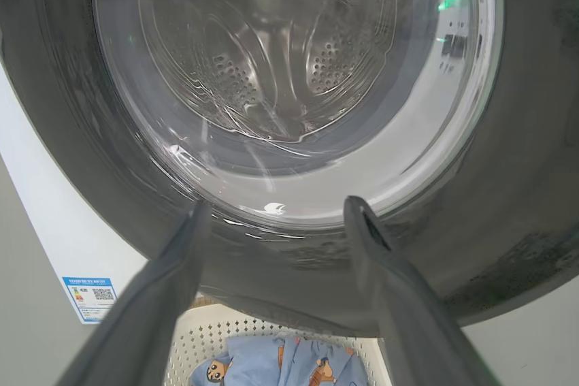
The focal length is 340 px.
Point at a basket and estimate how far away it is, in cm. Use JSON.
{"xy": [207, 324], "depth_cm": 44.6}
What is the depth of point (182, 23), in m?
0.329
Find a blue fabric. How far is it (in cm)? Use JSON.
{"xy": [319, 375], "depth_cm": 39.1}
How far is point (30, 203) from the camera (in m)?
0.383
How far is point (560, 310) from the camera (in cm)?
59.6
